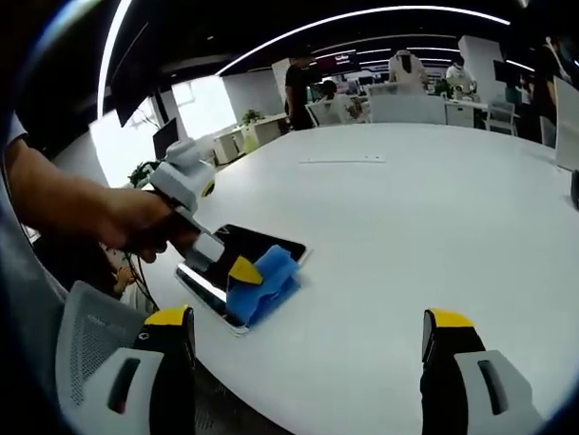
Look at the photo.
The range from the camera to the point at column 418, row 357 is 12.4 cm.
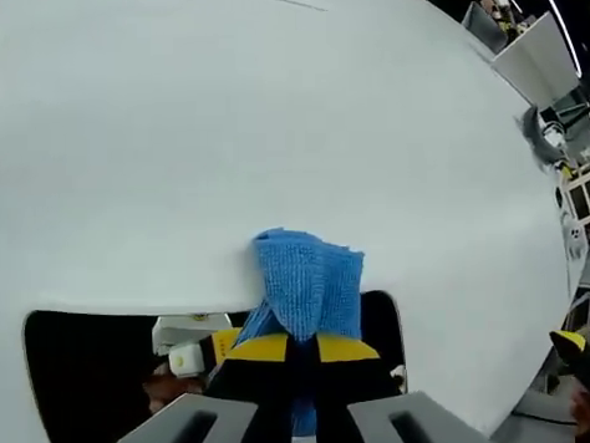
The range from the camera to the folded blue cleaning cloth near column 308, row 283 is 12.2 cm.
